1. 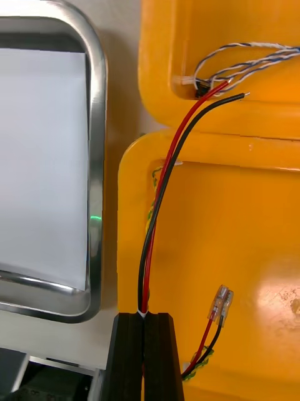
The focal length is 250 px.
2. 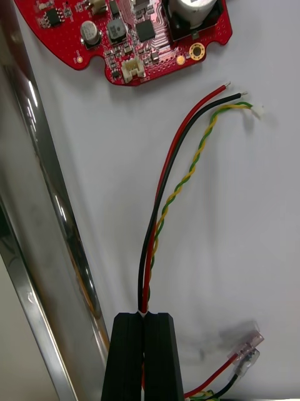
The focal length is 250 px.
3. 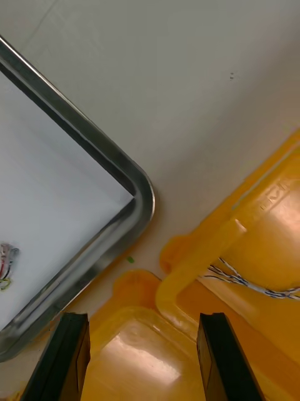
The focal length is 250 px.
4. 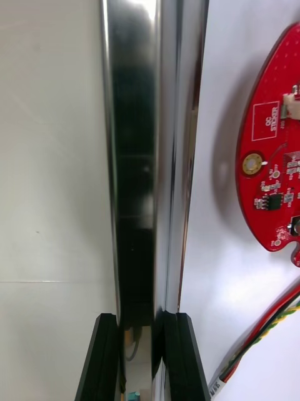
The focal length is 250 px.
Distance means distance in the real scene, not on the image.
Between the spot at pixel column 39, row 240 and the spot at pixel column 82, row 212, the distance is 3 cm.
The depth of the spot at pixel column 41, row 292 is 14 cm.
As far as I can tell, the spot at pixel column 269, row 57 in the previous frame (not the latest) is 20 cm from the camera.
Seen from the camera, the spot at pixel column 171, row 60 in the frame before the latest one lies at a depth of 20 cm.
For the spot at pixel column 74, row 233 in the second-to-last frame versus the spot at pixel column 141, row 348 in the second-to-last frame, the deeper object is the spot at pixel column 141, row 348 in the second-to-last frame.
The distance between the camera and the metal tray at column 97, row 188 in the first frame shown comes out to 18 cm.
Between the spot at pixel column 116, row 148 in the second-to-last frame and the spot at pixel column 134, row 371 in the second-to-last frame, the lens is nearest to the spot at pixel column 116, row 148 in the second-to-last frame.
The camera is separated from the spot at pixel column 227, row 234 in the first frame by 21 cm.
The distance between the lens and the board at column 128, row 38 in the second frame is 9 cm.
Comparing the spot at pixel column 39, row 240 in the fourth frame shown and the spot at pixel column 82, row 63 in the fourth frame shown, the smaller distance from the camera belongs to the spot at pixel column 82, row 63 in the fourth frame shown.
